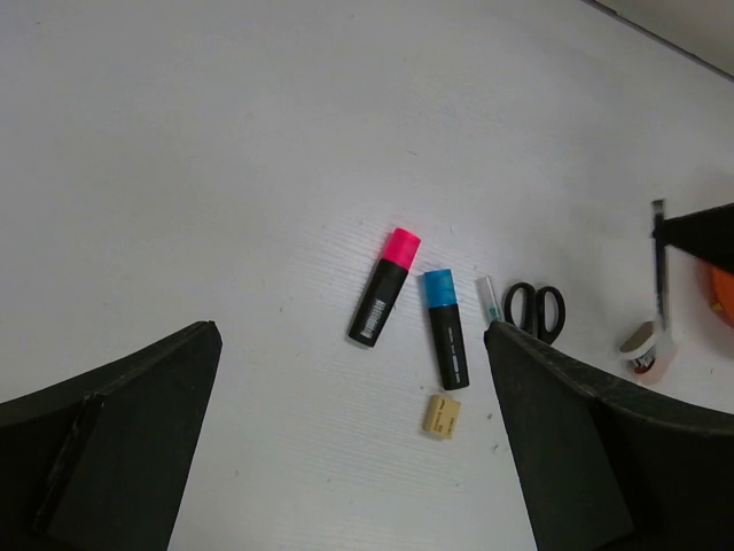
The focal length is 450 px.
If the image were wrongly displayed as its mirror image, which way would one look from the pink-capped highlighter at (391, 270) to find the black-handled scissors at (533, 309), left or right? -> left
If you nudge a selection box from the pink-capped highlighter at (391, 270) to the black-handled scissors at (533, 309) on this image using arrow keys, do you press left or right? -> right
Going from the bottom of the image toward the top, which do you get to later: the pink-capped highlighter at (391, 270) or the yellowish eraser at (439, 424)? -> the pink-capped highlighter
